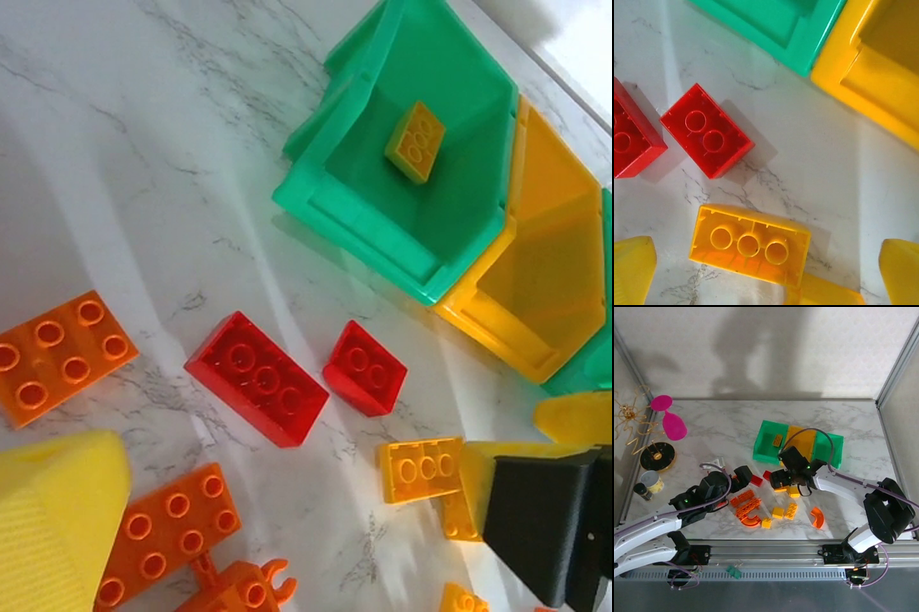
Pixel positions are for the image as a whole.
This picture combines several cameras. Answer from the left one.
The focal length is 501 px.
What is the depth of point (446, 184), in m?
0.355
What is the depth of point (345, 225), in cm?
27.7
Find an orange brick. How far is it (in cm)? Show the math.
Location: (171, 536)
Endpoints: (135, 502), (176, 569)
Size in the image = √((176 − 135)² + (569 − 502)²) = 79 px
True size ≈ 3.2 cm
Depth = focal length × true size / size in the image = 501 × 3.2 / 79 = 20.3 cm
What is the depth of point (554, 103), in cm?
61.9
